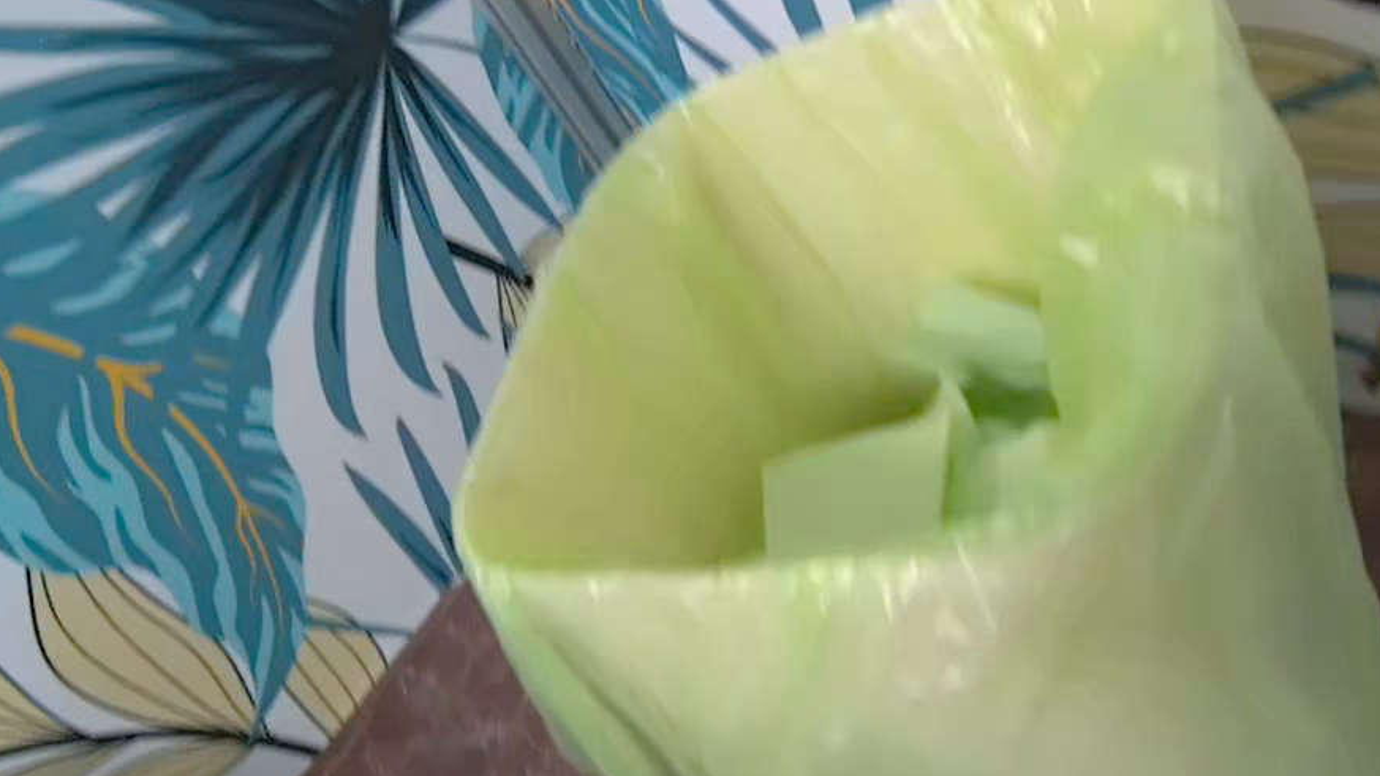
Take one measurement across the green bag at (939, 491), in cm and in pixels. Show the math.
Actual span ≈ 20.2 cm
Edge pixels: (471, 578), (1338, 417)
Span in pixels = √((1338 - 471)² + (578 - 417)²) = 882 px
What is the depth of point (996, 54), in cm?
33.8
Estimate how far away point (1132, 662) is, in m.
0.206
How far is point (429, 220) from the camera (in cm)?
74.3
